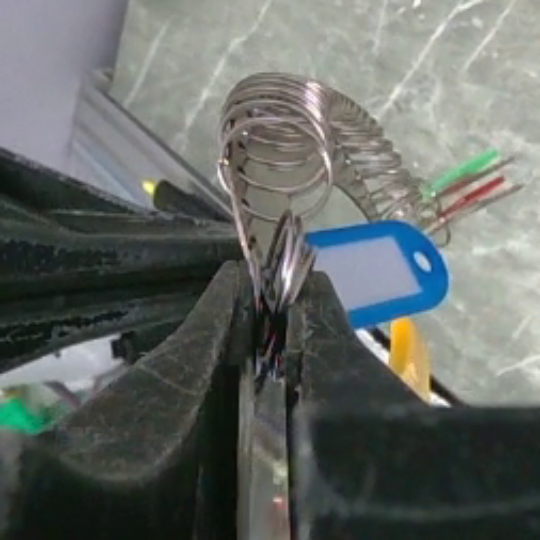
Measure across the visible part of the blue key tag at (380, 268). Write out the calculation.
Real size ~ 2.1 cm
Endpoints: (369, 222), (394, 320)
Size in the image = sqrt((394 - 369)**2 + (320 - 222)**2) = 101 px
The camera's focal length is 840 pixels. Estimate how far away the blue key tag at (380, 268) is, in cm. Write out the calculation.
Depth = focal length * real size / size in the image = 840 * 2.1 / 101 = 17.5 cm
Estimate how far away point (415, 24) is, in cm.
53.5
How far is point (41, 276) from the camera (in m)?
0.14
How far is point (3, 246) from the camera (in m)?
0.14
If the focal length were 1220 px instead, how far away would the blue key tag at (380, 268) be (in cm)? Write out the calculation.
Depth = focal length * real size / size in the image = 1220 * 2.1 / 101 = 25.4 cm
